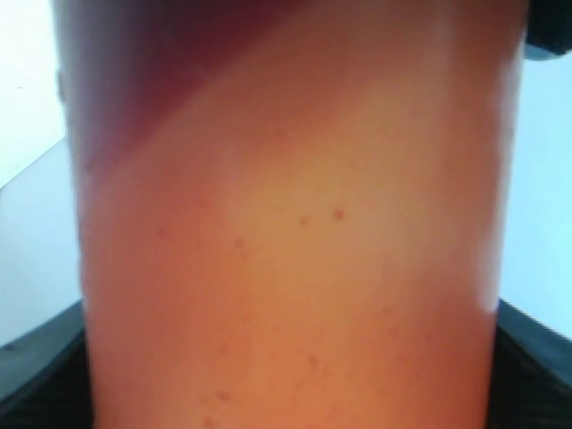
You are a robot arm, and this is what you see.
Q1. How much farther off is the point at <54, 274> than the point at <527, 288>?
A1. 0.203 m

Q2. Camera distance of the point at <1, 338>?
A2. 0.676 m

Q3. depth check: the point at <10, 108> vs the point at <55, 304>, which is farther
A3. The point at <55, 304>

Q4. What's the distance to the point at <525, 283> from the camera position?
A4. 0.457 m

